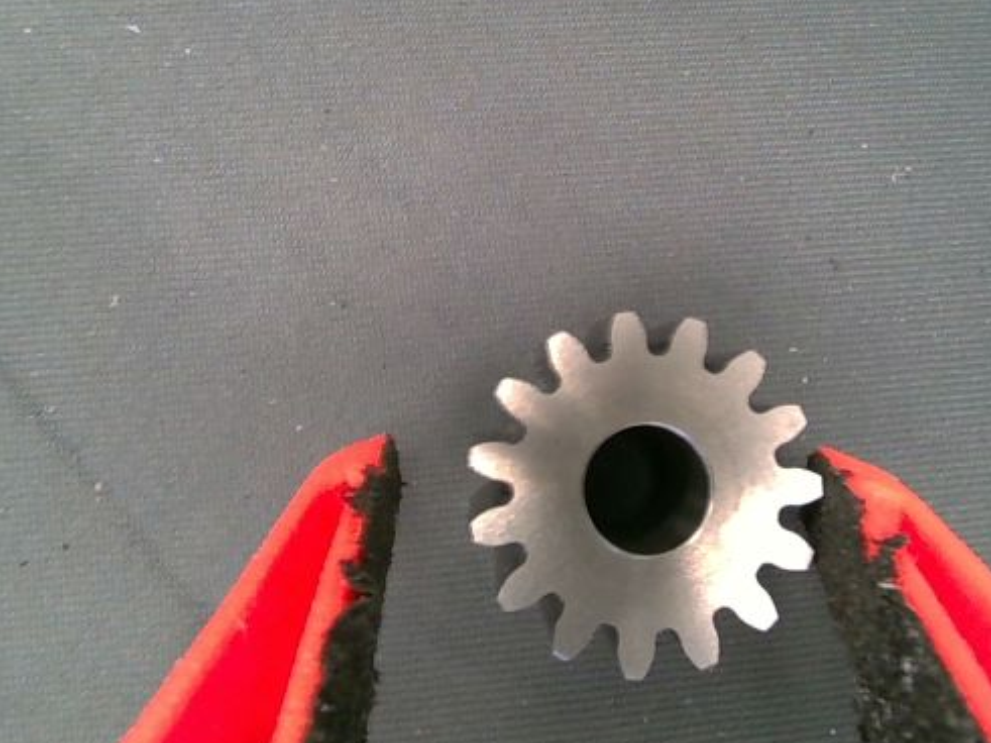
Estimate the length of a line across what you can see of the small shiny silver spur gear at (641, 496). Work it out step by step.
True size ~ 3.5 cm
Opposite edges: (475, 539), (778, 461)
Size in the image = sqrt((778 - 475)**2 + (539 - 461)**2) = 313 px
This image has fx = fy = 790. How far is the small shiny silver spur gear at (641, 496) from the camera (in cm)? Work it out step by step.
Distance = focal length * true size / size in the image = 790 * 3.5 / 313 = 8.8 cm
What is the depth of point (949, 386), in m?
0.121
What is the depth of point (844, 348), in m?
0.120
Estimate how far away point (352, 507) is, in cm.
7.9
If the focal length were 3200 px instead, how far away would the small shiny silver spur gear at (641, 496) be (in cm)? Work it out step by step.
Distance = focal length * true size / size in the image = 3200 * 3.5 / 313 = 35.8 cm
